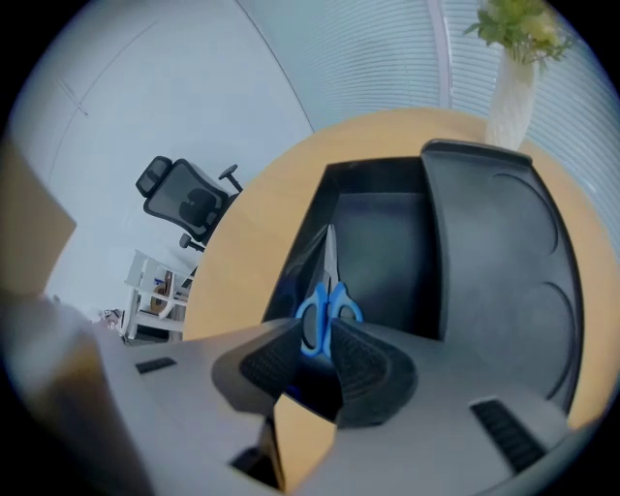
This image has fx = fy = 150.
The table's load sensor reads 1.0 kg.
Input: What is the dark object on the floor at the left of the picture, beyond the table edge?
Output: It is an office chair.
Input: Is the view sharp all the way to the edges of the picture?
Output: No, the fisheye view has black corners and looks blurry near the edges, especially at the lower left.
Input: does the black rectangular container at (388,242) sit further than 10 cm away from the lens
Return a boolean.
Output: True
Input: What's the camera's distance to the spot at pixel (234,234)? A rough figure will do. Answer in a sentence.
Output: The camera's distance to the spot at pixel (234,234) comes out to 29 cm.
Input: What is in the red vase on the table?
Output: The vase is white, not red, and it holds yellowish flowers with green leaves.
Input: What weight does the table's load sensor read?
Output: 1.0 kg
